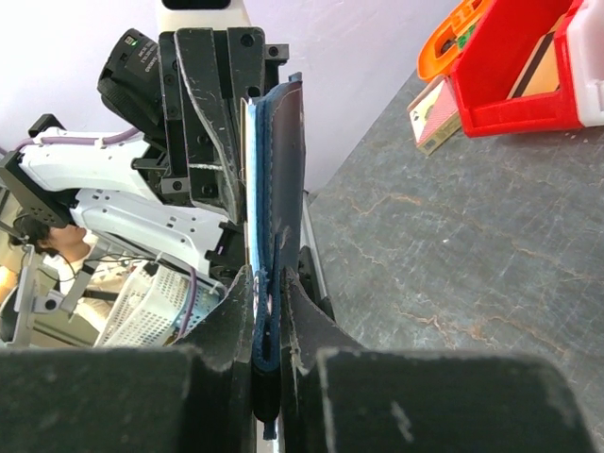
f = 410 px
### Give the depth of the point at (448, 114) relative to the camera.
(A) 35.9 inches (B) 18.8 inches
B

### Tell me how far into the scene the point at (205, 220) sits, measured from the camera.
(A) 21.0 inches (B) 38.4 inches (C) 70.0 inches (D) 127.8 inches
A

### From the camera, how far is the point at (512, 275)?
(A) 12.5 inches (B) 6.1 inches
A

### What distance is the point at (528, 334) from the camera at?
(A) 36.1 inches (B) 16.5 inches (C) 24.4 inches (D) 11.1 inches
D

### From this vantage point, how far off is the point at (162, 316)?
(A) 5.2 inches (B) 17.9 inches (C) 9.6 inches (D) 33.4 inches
D

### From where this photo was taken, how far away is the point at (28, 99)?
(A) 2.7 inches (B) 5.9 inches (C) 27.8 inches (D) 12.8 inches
C

